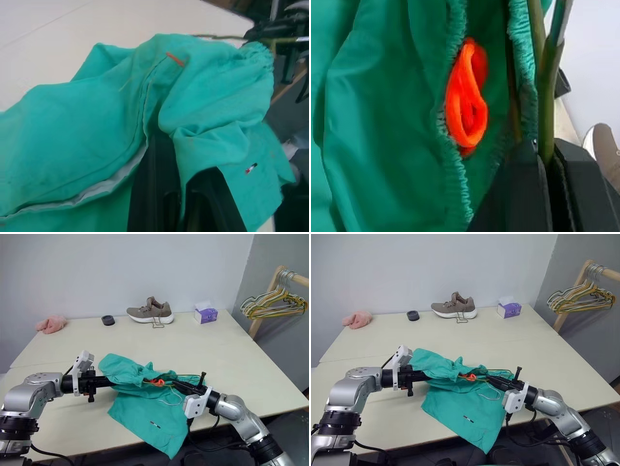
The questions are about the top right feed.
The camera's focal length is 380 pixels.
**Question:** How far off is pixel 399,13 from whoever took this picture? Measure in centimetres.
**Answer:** 20.9

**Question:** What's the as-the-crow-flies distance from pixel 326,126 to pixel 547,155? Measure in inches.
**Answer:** 6.1

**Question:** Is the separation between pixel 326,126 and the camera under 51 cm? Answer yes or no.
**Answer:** yes

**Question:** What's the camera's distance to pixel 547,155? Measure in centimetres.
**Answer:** 8.6

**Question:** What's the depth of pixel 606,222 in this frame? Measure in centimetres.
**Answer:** 6.4

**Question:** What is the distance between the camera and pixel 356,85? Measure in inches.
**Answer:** 8.7

